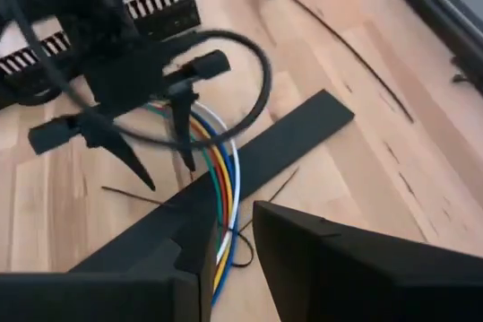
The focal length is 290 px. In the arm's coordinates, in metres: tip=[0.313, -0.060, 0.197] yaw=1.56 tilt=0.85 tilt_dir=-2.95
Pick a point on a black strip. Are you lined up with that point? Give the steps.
Black strip: at (314, 121)
Where the gripper would land if lowered vertically: (262, 272)
Offset right in the image ≈ 0.073 m
Offset up in the image ≈ 0.163 m
Image right, in the arm's axes = (cos(yaw), sin(yaw)) = (cos(1.56), sin(1.56)) = (0.011, 1.000)
Image up, in the arm's axes = (-sin(yaw), cos(yaw)) = (-1.000, 0.011)
Move = offset right × image right + offset up × image up = 0.073 × (0.011, 1.000) + 0.163 × (-1.000, 0.011) = (-0.162, 0.075) m
Goal = tip + move = (0.313, -0.060) + (-0.162, 0.075) = (0.151, 0.015) m
Length of the move = √((-0.162)² + 0.075²) = 0.179 m
Lined up (within 0.02 m)? 0.179 ≥ 0.02, so no
